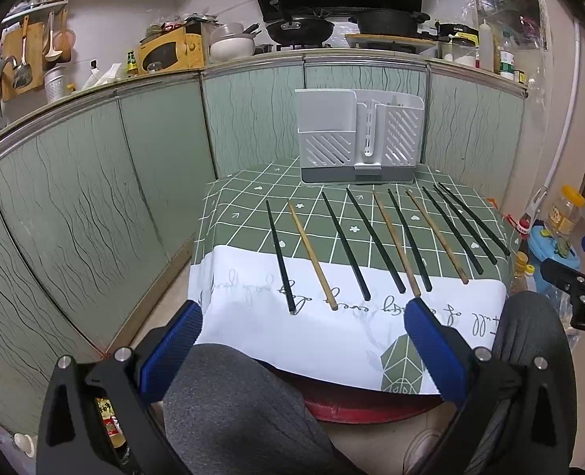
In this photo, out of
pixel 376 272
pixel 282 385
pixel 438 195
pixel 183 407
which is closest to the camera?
pixel 183 407

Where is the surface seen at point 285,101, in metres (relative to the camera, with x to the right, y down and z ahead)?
(-0.031, -0.517, 0.832)

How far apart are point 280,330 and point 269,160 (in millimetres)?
877

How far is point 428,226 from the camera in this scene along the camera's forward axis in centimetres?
34.1

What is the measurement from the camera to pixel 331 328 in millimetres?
227

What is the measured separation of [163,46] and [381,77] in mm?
1134

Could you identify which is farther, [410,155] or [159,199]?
[159,199]

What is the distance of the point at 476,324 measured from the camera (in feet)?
0.645

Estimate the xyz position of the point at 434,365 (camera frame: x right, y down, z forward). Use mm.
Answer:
(52, 48, 71)

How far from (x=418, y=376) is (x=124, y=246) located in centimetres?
80.2

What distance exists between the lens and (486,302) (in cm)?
21.6

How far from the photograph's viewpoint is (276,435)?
0.510ft

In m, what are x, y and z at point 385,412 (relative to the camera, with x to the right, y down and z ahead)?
(0.127, 0.246, 0.260)

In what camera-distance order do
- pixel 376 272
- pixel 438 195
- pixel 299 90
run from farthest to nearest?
pixel 438 195, pixel 299 90, pixel 376 272

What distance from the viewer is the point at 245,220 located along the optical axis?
39.0 cm

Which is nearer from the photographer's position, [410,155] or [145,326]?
[410,155]

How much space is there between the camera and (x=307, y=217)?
1.254 feet

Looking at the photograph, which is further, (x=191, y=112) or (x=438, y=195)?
(x=191, y=112)

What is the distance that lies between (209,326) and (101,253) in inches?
21.14

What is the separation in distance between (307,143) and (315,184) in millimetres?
84

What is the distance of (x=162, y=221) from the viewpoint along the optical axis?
2.653ft

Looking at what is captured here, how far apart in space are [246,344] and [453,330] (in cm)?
23.0

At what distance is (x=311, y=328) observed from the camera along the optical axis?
23.2 cm
